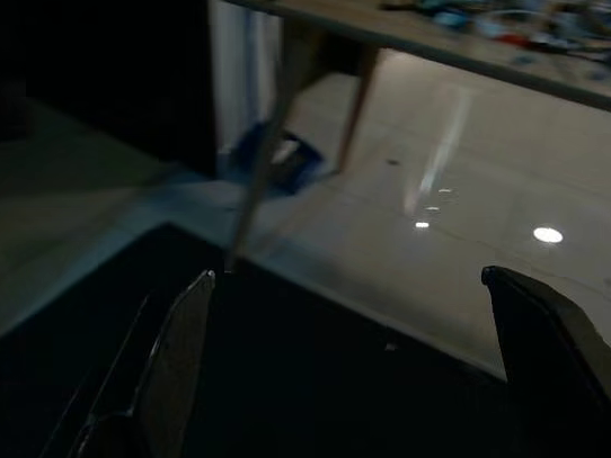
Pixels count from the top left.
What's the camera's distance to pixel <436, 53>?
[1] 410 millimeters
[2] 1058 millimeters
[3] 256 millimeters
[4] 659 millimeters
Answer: 4
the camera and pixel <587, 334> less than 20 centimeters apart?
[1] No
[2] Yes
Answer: 2
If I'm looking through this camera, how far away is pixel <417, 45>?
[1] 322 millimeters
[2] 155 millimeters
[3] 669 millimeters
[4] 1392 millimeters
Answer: 3
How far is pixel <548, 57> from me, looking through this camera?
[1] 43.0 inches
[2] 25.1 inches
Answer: 2
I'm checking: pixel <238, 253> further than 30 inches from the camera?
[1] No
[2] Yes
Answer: 2
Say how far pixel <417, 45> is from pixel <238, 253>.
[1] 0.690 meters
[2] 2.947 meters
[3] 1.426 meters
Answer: 1
